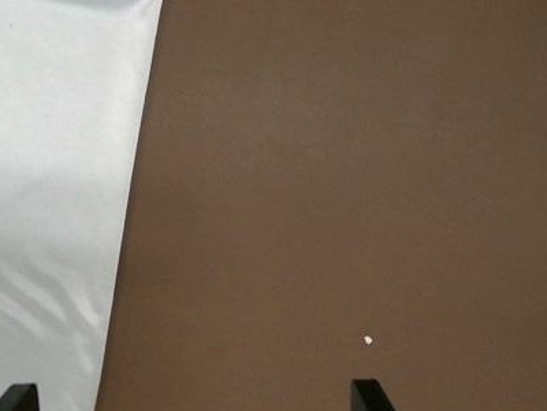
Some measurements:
1. Give me the range from the camera to pixel (343, 170). Round it. Say it as you would aloud.
Sixty-one centimetres.
2. Pixel (207, 377): less than 30 centimetres from camera? Write 1 for yes and 0 for no.
0
3. What distance is pixel (250, 77) from the camera at? Round it. Say it as you would aloud.
Fifty-eight centimetres.
4. What depth would a depth sensor at the camera report for pixel (505, 214)? Round it. Say it as you would aloud.
Sixty-five centimetres.
5. What's the camera's distance to pixel (538, 7)? Round it. Say it as you would aloud.
Sixty-three centimetres.
6. Let me know the depth of pixel (487, 223). Round it. Say it as you would aloud.
Sixty-five centimetres.
7. Pixel (141, 203) — depth? Round it. Say it as you would aloud.
Fifty-seven centimetres.
